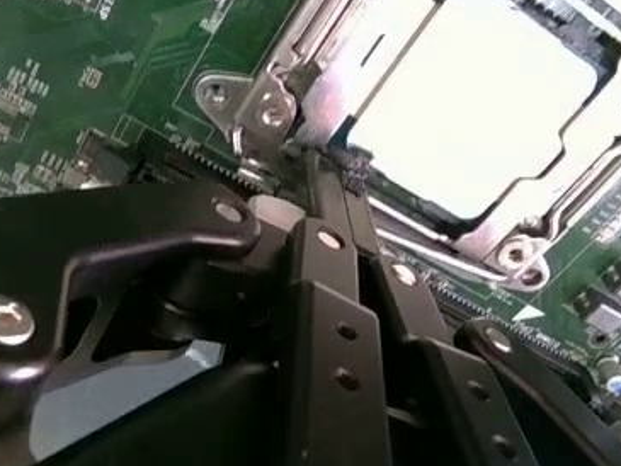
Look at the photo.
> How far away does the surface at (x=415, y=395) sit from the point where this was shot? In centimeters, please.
The camera is 9.8 centimeters from the surface at (x=415, y=395).
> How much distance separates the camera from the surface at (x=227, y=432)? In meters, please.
It's about 0.076 meters away.
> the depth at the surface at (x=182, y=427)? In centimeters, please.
Approximately 7.3 centimeters.
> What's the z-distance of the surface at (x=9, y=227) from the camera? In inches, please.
Roughly 3.2 inches.
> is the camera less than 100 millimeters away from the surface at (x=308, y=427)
Yep
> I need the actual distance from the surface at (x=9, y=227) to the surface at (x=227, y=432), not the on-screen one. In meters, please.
It's about 0.037 meters.
